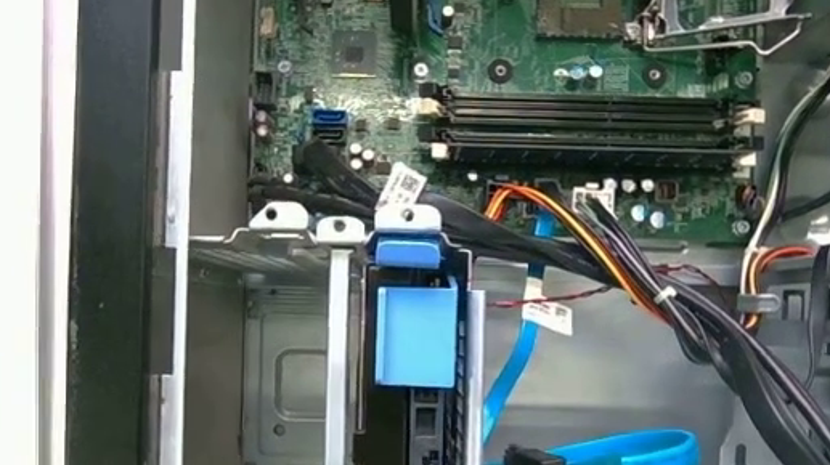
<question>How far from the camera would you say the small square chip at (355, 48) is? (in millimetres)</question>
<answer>309 millimetres.</answer>
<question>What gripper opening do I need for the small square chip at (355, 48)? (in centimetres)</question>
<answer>It's about 2.1 centimetres across.</answer>
